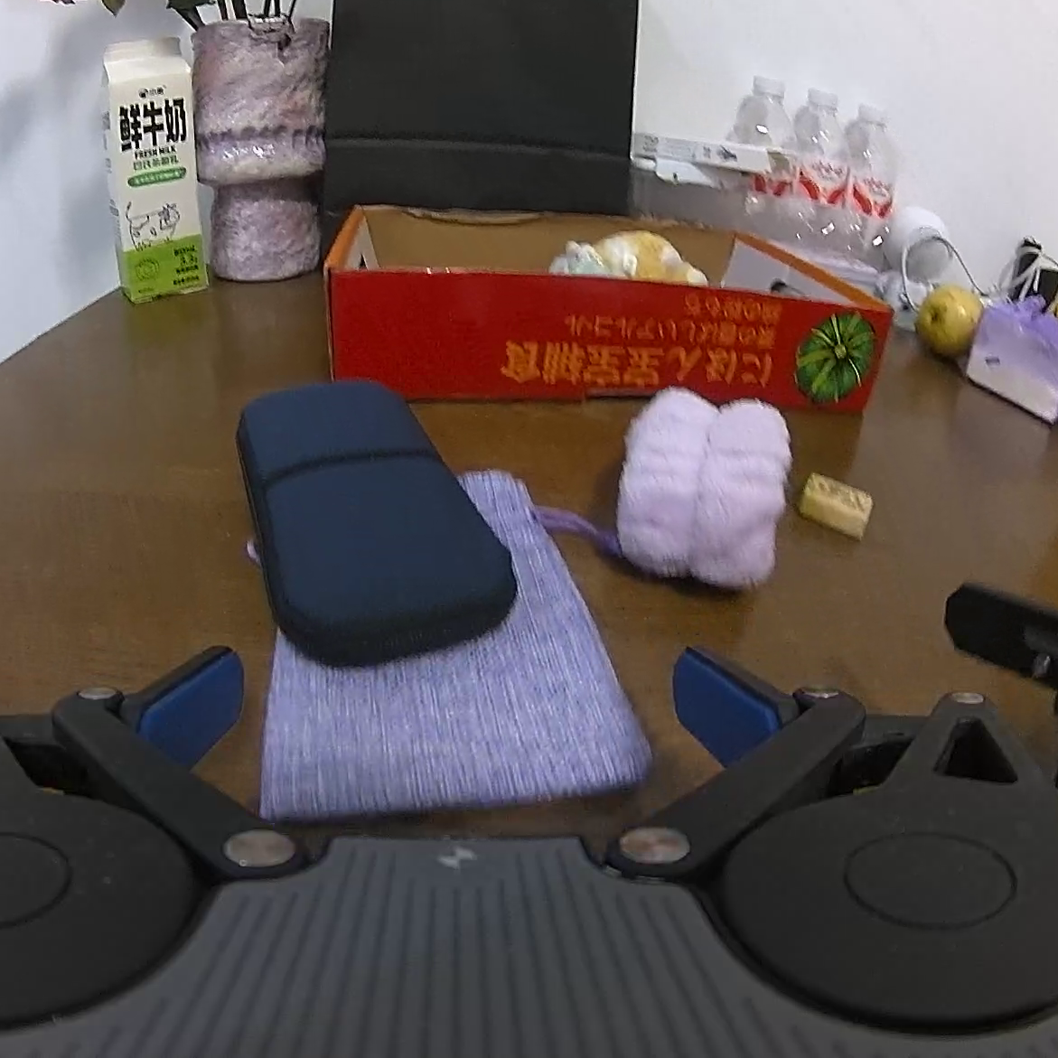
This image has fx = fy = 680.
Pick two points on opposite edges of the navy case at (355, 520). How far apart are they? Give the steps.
Physical size ~ 6.8 cm
Edge pixels: (258, 543), (466, 495)
Apparent size = sqrt((466 - 258)**2 + (543 - 495)**2) = 213 px
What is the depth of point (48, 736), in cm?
8.2
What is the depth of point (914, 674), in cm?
18.4
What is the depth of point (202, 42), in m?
0.450
